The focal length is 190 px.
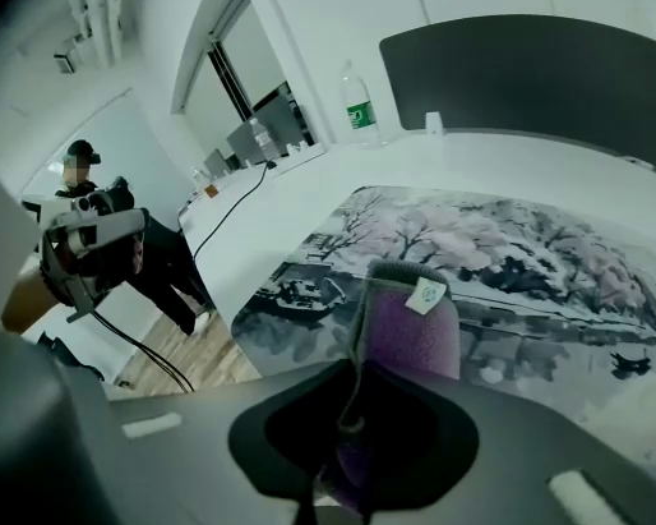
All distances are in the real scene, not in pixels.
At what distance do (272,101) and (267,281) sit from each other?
31.29 inches

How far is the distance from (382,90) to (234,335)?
71.4cm

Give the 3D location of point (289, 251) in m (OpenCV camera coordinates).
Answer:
(-0.055, -0.016, 0.275)

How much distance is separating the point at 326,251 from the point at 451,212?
15.6cm

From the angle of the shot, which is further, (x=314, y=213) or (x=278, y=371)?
(x=314, y=213)

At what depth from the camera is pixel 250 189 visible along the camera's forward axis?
0.691 meters

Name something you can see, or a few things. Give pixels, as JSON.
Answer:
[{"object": "dark partition", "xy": [566, 76]}, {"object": "cloth", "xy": [409, 328]}]

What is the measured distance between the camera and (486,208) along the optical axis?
169mm

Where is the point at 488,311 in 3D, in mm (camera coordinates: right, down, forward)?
(115, 36, 108)

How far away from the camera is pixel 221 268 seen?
33.9 cm

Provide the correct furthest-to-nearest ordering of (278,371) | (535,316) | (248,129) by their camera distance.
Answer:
(248,129)
(278,371)
(535,316)

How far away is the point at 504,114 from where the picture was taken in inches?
9.24

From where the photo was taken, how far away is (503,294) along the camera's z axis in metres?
0.109

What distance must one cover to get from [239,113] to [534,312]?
1.817 m

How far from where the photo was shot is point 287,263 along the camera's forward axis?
10.03 inches

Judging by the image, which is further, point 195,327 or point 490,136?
point 195,327

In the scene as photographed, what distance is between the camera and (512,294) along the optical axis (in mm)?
105

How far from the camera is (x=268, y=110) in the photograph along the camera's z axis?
698 mm
